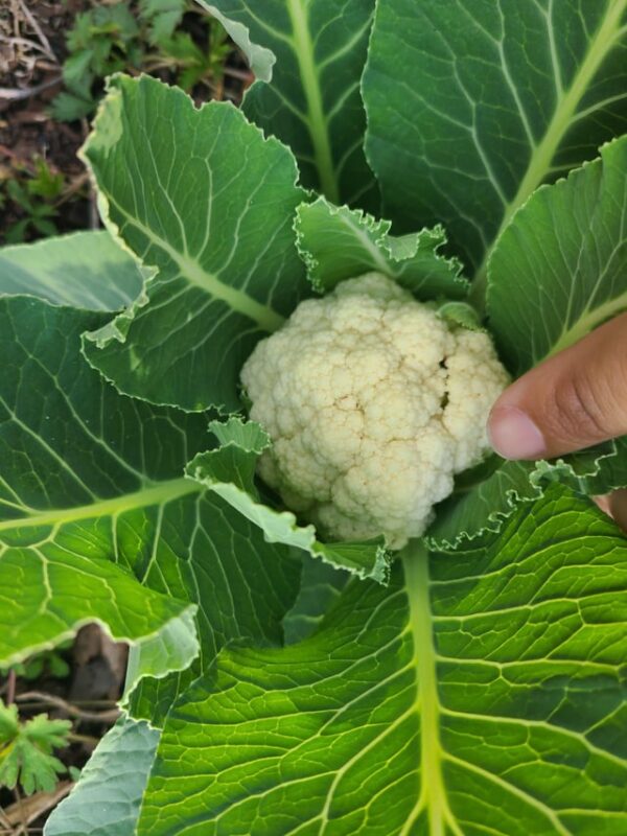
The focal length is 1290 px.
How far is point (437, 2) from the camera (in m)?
0.279
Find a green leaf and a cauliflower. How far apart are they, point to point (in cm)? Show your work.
Green leaf: pixel (192, 242), depth ≈ 27.4 cm
Cauliflower: pixel (371, 409), depth ≈ 28.2 cm
Offset in the image plane ≈ 5.2 cm
Depth offset = 28.2 - 27.4 = 0.8 cm
Total distance = √(offset in the image plane² + depth offset²) = √(5.2² + 0.8²) = 5.3 cm
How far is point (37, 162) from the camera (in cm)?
37.6
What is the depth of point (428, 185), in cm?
30.2
